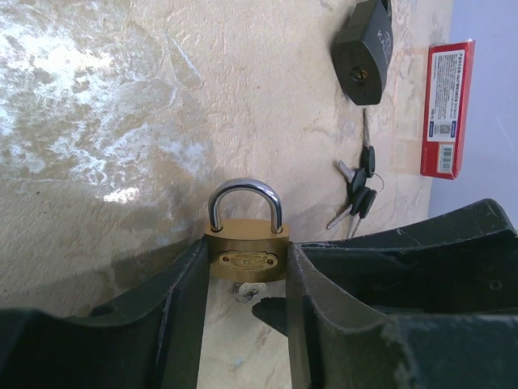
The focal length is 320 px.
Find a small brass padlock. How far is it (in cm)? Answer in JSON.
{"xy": [247, 247], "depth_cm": 13.6}
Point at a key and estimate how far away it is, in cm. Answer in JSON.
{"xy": [367, 158], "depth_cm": 28.6}
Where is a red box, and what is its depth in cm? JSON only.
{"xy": [450, 61], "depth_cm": 40.5}
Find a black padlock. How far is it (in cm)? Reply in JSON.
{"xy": [362, 48], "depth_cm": 20.1}
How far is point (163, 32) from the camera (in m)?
0.118
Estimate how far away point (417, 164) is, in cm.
46.7
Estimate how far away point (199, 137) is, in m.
0.140
